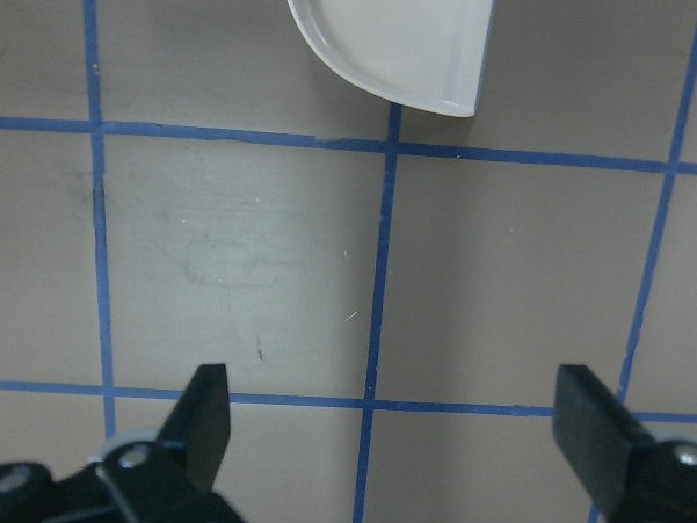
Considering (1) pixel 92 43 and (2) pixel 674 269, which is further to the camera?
(2) pixel 674 269

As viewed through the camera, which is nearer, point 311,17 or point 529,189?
point 311,17

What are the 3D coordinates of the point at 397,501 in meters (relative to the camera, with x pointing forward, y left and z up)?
(0.506, -0.046, -0.226)

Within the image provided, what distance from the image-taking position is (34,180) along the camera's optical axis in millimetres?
430

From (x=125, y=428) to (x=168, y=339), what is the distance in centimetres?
9.2

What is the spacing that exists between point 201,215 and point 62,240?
0.116m

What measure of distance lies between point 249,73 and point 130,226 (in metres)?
0.159

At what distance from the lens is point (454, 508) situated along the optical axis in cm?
51.0

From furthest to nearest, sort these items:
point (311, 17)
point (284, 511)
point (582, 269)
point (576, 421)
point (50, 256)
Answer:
point (284, 511) > point (582, 269) > point (50, 256) > point (311, 17) > point (576, 421)

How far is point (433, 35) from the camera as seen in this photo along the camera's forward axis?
407mm

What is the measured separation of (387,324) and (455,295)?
0.064 metres

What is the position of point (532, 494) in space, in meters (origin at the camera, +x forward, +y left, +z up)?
(0.512, -0.175, -0.222)

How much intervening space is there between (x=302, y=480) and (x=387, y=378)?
0.416 feet

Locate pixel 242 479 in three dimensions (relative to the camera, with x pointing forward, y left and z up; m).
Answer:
(0.494, 0.097, -0.200)

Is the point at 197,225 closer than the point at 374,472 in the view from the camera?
Yes

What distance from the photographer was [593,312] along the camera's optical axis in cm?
48.1

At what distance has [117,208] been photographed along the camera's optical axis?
439mm

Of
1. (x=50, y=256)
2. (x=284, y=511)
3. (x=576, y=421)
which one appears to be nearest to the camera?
(x=576, y=421)

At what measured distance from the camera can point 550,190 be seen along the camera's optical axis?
1.503ft

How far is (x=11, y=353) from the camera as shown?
459 millimetres

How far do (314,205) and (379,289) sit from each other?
3.60 inches

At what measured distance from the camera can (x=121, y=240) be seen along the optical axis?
0.444 metres

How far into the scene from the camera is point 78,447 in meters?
0.479
